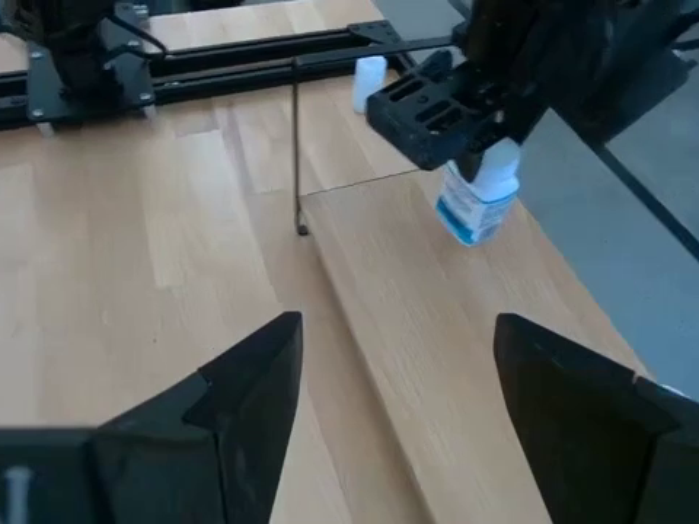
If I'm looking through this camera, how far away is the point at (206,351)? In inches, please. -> 14.8
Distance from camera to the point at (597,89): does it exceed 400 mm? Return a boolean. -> false
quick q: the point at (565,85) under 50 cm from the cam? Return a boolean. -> true
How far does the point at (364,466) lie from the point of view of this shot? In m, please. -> 0.335
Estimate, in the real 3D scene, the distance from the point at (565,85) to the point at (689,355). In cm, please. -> 150.3
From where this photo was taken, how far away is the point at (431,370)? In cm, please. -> 33.2
